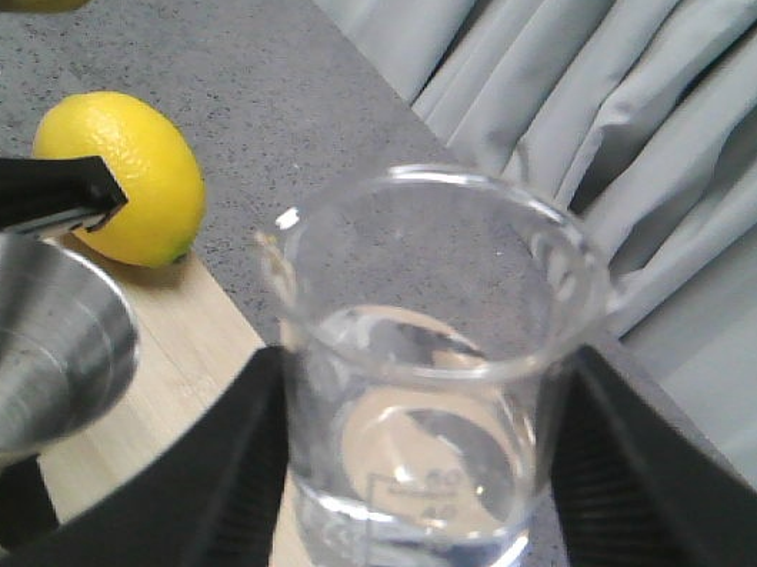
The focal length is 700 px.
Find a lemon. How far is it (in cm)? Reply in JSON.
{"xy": [112, 124], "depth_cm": 30.0}
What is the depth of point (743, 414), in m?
0.558
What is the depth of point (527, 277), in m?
0.115
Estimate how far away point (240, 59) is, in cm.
55.8
